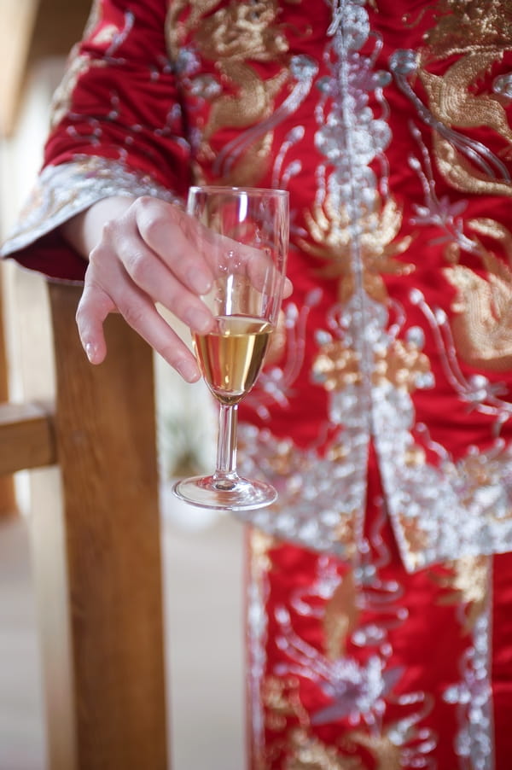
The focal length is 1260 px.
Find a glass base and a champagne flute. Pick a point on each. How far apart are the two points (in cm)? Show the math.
Glass base: at (224, 492), depth ≈ 68.6 cm
Champagne flute: at (236, 322), depth ≈ 64.8 cm
Difference in the image plane ≈ 9.1 cm
Depth difference = 68.6 - 64.8 = 3.8 cm
Total distance = √(difference in the image plane² + depth difference²) = √(9.1² + 3.8²) = 9.9 cm
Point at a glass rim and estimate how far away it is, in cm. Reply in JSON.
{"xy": [239, 189], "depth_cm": 63.7}
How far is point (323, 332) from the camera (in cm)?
91.3
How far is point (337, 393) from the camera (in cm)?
92.4
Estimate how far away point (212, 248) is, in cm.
64.1
